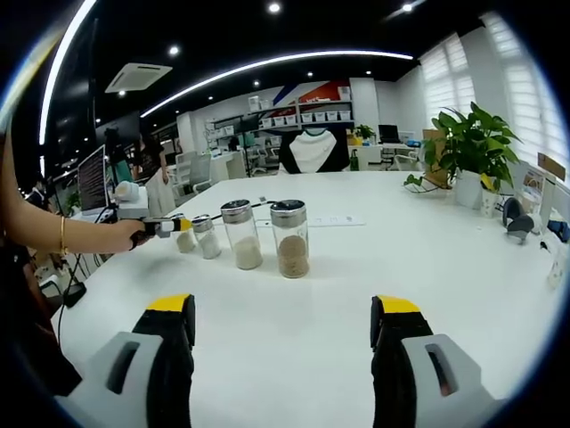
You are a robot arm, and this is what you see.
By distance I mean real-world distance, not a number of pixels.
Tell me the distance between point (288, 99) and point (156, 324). 18.9 ft
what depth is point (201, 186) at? 6.9 ft
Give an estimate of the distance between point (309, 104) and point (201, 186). 13.0 ft
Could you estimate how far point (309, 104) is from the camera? 14.7 ft
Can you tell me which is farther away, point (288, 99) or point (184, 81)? Point (288, 99)
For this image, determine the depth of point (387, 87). 12.2 ft
